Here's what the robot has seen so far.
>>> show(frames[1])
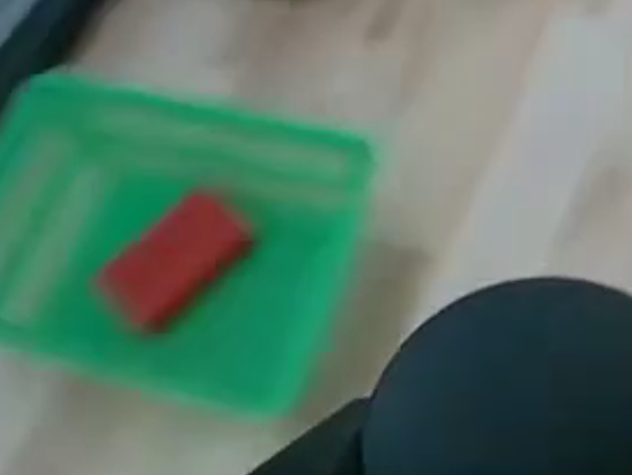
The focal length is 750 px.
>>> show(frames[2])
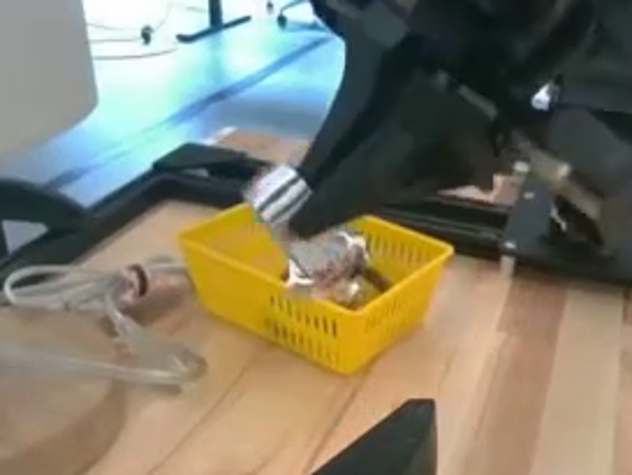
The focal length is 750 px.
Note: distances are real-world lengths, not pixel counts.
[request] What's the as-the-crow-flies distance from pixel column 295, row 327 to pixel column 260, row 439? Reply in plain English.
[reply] Around 8.0 centimeters.
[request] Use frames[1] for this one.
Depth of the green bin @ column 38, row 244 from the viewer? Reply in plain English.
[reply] Close to 34.8 centimeters.
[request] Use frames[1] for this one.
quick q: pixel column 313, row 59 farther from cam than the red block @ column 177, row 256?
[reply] Yep.
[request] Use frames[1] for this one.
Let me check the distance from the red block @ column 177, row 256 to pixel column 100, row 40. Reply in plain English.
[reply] approx 15.1 centimeters
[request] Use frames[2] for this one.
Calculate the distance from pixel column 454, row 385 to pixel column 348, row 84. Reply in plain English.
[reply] Just about 23.6 centimeters.
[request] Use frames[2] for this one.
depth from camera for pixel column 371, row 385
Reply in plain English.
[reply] Close to 46.4 centimeters.
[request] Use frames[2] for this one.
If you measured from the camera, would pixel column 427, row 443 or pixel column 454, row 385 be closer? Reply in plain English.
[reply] I'd say pixel column 427, row 443.
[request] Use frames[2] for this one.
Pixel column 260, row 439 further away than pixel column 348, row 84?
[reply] Yep.
